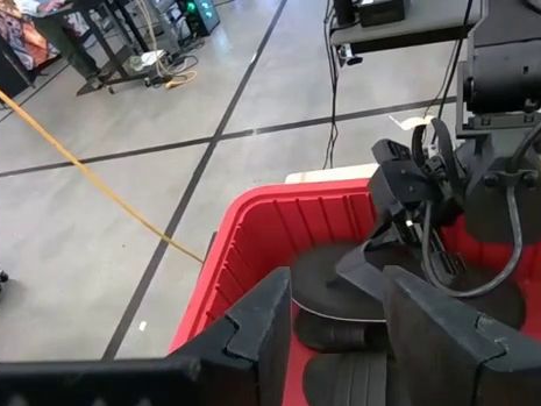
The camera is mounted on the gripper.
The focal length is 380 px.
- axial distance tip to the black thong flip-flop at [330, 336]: 31.1 cm
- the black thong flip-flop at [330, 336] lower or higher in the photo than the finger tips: lower
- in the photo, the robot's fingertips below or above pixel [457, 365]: above
